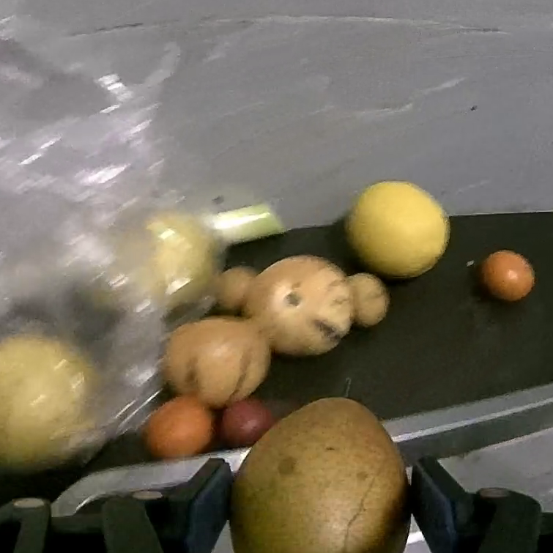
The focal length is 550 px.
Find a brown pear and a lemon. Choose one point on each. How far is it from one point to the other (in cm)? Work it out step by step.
Brown pear: pixel (321, 502), depth ≈ 11.6 cm
Lemon: pixel (395, 229), depth ≈ 28.7 cm
Offset across the image ≈ 9.8 cm
Depth offset = 28.7 − 11.6 = 17.1 cm
Total distance = √(offset across the image² + depth offset²) = √(9.8² + 17.1²) = 19.7 cm
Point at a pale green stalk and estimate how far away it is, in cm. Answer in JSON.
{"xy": [244, 220], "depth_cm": 32.2}
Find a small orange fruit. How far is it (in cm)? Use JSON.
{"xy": [179, 427], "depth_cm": 22.6}
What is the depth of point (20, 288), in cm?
18.9
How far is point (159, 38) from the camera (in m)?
0.228
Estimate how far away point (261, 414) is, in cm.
23.5
